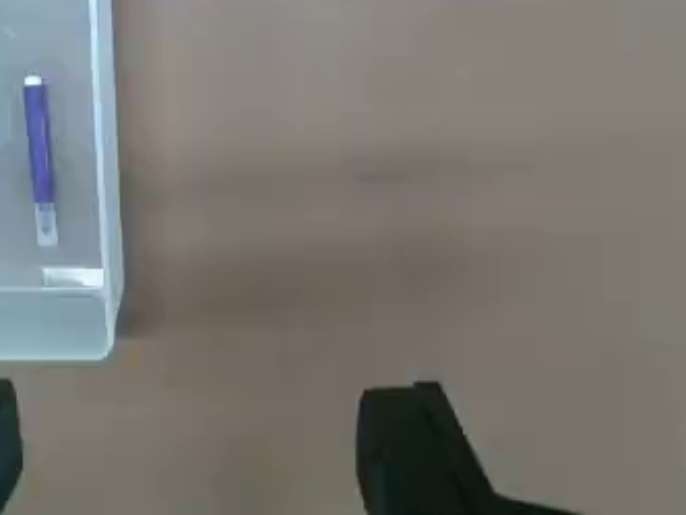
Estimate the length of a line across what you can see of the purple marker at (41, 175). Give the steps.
Real size ≈ 13.5 cm
Opposite edges: (33, 75), (47, 244)
Size in the image = √((47 - 33)² + (244 - 75)²) = 170 px
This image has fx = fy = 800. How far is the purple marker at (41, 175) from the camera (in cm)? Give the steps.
Depth = focal length × real size / size in the image = 800 × 13.5 / 170 = 63.5 cm
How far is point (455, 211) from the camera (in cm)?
63.4
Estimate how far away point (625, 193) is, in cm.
63.1
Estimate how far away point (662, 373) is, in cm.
65.6
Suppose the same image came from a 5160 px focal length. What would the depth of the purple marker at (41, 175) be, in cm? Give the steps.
Depth = focal length × real size / size in the image = 5160 × 13.5 / 170 = 409.8 cm
